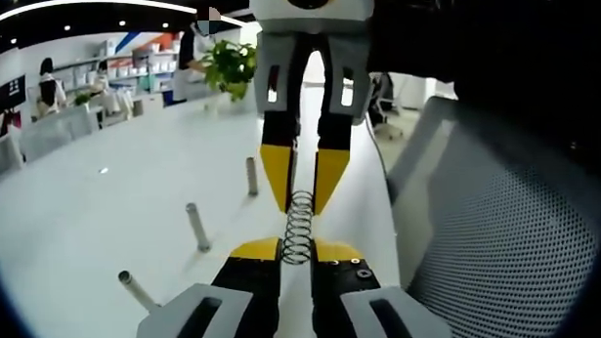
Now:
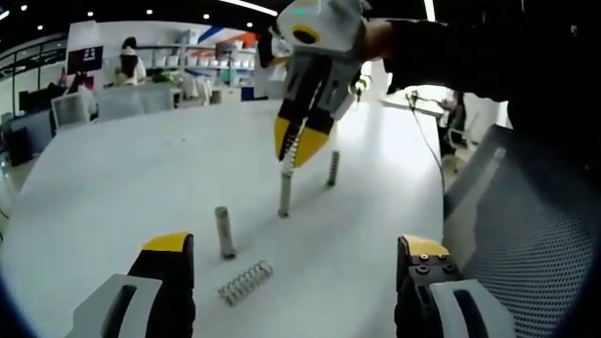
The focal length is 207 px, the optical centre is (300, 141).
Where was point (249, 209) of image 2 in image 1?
[169, 247]
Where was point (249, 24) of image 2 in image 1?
[165, 25]
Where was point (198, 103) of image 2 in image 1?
[121, 117]
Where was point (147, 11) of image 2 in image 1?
[64, 27]
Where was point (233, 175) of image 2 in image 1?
[148, 205]
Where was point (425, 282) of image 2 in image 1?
on the gripper
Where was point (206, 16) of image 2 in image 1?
[122, 22]
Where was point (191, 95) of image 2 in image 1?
[113, 110]
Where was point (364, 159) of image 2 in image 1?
hidden
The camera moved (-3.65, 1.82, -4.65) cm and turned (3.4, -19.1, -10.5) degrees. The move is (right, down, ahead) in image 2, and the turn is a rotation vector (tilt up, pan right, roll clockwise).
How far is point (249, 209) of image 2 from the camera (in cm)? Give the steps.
Same point in image 1: (169, 247)
Lens distortion: too large to triangulate
Depth ≈ 25.9 cm
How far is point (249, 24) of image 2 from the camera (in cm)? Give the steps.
Same point in image 1: (165, 25)
Lens distortion: too large to triangulate
Depth ≈ 465.3 cm
